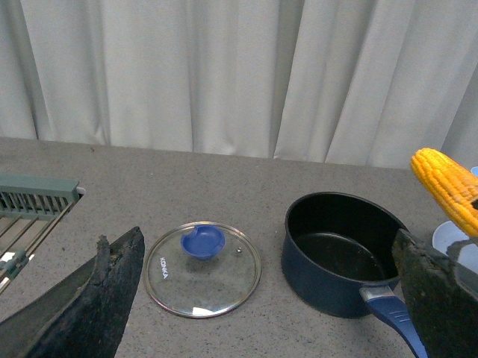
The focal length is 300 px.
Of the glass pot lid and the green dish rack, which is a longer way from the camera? green dish rack
